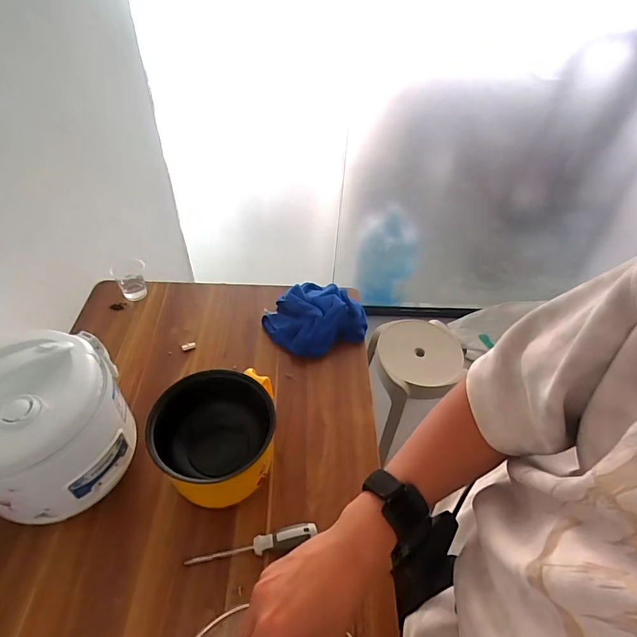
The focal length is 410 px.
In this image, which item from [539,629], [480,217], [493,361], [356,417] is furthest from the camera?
[480,217]

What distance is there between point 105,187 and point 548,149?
1.569 m

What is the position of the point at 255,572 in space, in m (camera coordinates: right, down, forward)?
(-0.085, 0.341, 0.553)

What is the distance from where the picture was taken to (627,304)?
0.256 meters

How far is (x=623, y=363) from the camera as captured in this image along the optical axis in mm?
265

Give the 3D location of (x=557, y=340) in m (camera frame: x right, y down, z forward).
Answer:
(0.192, 0.018, 0.330)

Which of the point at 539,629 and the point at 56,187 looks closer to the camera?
the point at 539,629

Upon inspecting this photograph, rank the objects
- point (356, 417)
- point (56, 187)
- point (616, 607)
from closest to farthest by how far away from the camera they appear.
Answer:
point (616, 607) → point (356, 417) → point (56, 187)

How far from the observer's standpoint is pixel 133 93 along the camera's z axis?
127.9 cm

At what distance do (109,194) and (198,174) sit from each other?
1.052 ft

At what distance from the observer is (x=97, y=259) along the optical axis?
5.288 ft

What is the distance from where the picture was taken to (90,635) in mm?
518

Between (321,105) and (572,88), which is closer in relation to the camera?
(321,105)

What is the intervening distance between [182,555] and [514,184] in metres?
1.607

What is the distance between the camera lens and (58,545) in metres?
0.576

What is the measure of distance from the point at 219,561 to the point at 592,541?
48.2cm

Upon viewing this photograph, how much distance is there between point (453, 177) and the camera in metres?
1.499

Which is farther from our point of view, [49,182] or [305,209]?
[305,209]

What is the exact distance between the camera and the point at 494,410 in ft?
1.178

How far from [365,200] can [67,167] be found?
102.0 centimetres

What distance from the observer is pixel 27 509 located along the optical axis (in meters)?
0.526

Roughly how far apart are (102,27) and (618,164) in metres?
1.773

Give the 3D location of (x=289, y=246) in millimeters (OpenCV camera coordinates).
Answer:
(-138, -341, 1962)
